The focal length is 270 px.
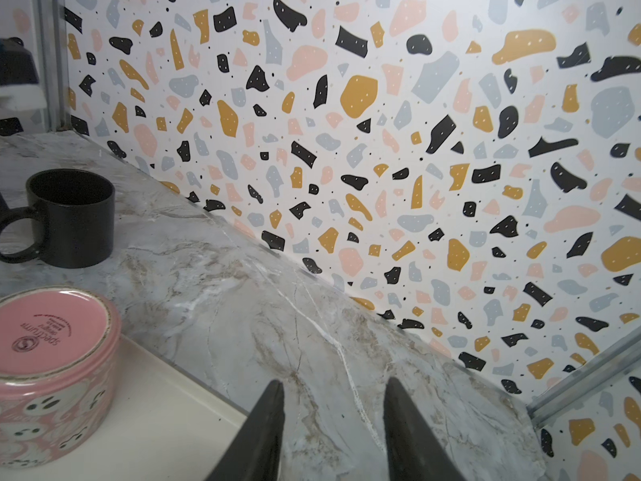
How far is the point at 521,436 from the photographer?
1.562 feet

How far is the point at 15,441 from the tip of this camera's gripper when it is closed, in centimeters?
26.1

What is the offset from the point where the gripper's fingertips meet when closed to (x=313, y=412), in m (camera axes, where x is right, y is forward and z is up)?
(-0.012, 0.268, -0.165)

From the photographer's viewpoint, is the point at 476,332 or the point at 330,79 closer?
the point at 330,79

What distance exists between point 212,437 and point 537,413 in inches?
25.40

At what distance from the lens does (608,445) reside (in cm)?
44.1

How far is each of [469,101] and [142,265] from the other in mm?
554

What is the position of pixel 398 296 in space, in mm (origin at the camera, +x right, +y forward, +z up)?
(169, 570, -110)

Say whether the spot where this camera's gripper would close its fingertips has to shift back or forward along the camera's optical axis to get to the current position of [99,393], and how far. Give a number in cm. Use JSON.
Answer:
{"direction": "forward", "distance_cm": 14.1}

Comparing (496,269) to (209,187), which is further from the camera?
(209,187)

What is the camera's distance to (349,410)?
0.384 metres

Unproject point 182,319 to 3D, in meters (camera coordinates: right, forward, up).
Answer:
(-0.189, 0.388, -0.102)

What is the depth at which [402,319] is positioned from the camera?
588mm

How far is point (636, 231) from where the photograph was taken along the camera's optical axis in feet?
1.317

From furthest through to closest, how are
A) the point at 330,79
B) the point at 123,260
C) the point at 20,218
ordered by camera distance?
the point at 330,79 > the point at 123,260 > the point at 20,218

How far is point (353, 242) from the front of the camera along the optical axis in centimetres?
55.4

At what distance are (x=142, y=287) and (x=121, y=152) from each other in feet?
1.276

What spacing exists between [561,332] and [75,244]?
0.802m

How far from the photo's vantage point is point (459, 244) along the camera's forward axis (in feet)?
1.616

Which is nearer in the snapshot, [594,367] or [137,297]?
[137,297]

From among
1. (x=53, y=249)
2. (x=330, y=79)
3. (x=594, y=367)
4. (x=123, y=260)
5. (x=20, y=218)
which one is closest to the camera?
(x=20, y=218)

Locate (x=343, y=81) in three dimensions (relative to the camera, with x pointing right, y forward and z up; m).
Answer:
(0.039, 0.446, 0.248)

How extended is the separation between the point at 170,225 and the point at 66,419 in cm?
34.5

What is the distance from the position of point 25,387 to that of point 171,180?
0.510 metres

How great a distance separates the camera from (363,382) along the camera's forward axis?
42.8cm

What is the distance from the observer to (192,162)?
588 mm

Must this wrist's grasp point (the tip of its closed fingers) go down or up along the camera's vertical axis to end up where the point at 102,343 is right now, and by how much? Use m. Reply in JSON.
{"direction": "down", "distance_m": 0.023}
